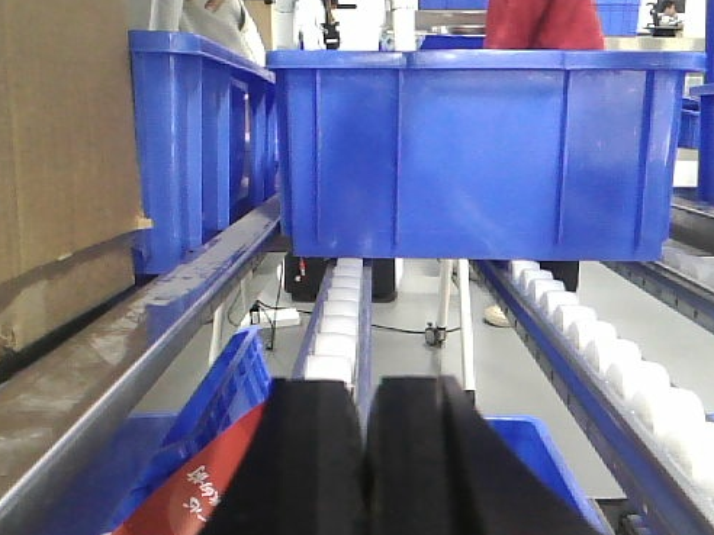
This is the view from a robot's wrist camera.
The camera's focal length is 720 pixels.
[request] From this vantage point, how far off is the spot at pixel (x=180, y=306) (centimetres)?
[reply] 36.2 centimetres
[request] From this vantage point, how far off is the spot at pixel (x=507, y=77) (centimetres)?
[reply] 56.6 centimetres
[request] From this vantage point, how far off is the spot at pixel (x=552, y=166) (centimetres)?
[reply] 58.8 centimetres
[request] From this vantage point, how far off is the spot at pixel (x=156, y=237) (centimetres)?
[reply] 49.5 centimetres
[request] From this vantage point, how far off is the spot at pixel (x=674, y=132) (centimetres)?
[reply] 59.4 centimetres
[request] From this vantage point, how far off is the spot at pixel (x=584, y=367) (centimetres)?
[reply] 38.2 centimetres
